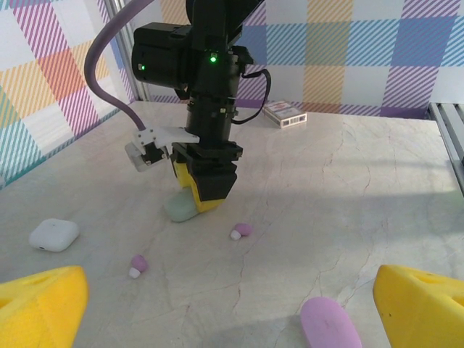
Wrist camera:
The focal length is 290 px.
[INFO] width of the white charging case in scene: 5.4 centimeters
